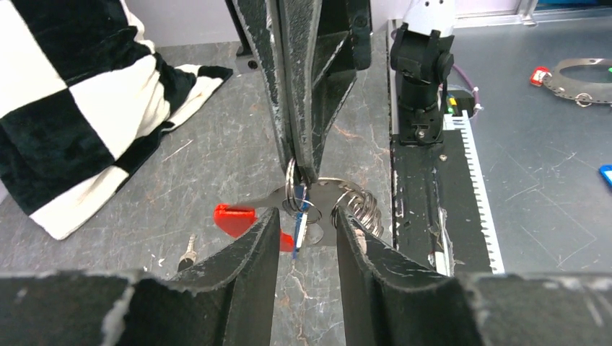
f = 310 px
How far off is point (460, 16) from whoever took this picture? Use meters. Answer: 0.714m.
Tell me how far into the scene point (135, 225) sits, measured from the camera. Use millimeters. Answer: 497mm.
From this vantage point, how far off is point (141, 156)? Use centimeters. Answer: 57.8cm.
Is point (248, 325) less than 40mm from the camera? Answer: No.
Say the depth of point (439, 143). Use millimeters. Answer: 506mm.
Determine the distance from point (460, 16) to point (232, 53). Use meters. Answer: 0.546m.
